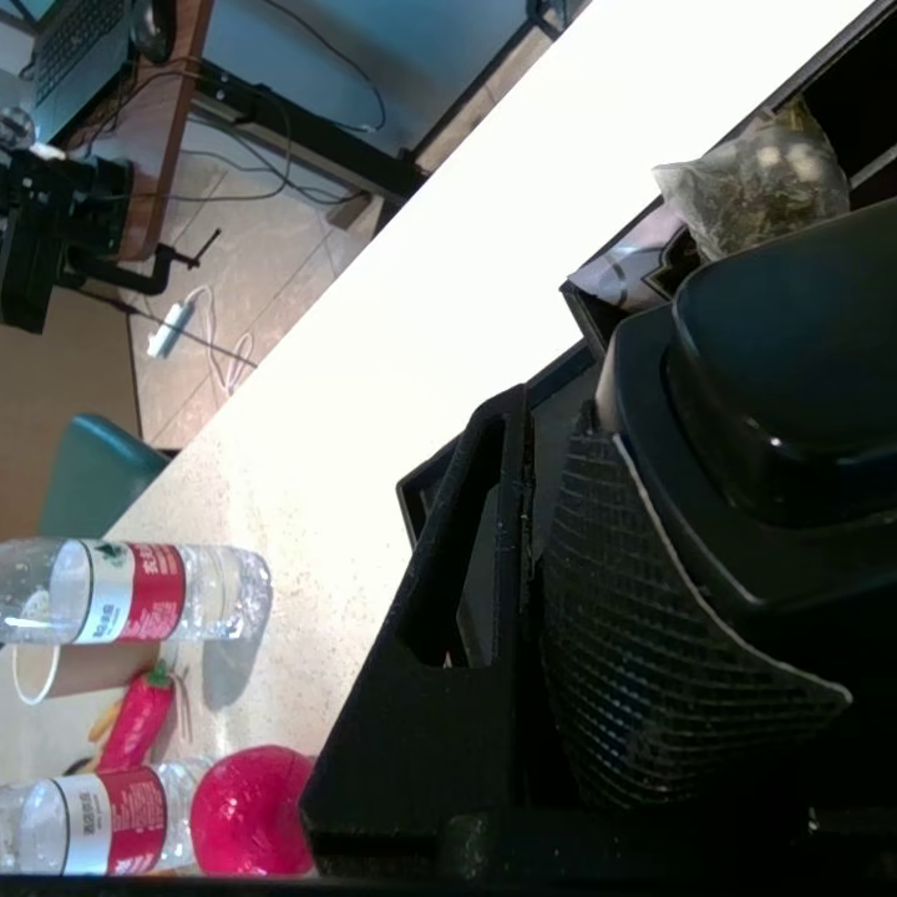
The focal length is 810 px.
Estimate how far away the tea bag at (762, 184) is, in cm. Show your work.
Actual size ≈ 4.8 cm
Edge pixels: (682, 220), (834, 153)
Size in the image = √((834 - 682)² + (220 - 153)²) = 166 px
Depth = focal length · actual size / size in the image = 810 · 4.8 / 166 = 23.4 cm
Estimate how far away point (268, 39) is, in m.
1.428
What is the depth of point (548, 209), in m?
0.453
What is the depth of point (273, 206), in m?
2.287
